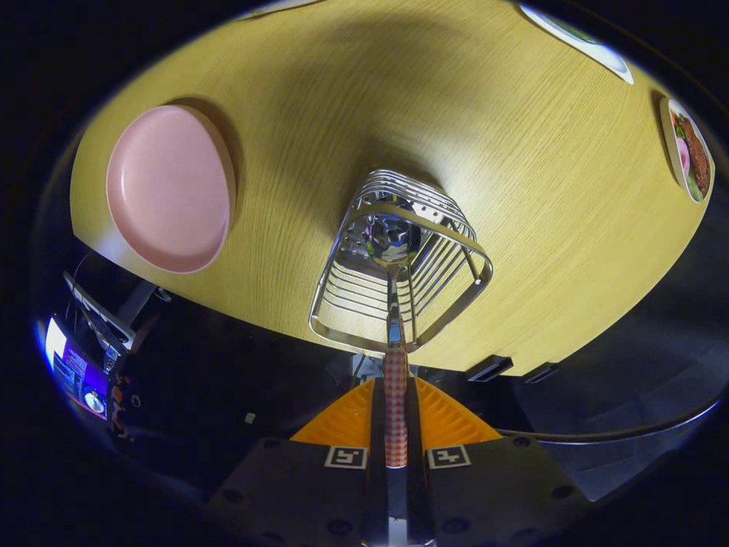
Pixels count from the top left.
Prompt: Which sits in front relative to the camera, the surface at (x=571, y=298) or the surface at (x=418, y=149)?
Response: surface at (x=418, y=149)

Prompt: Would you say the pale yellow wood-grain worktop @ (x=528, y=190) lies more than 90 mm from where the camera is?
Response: yes

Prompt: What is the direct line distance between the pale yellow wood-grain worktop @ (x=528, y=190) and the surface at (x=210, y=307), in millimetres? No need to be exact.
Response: 415

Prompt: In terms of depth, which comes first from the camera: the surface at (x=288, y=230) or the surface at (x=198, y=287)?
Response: surface at (x=288, y=230)

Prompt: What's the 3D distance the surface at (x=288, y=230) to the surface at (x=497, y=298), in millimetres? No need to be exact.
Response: 238

